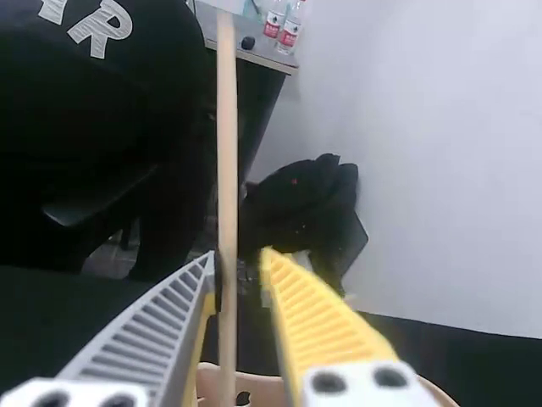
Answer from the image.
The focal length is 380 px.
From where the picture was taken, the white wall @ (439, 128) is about 872 mm away.
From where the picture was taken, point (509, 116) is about 707 mm away.
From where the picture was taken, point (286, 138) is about 1670 mm away.
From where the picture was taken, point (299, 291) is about 110 mm away.
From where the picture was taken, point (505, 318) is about 680 mm away.
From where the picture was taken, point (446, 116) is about 856 mm away.
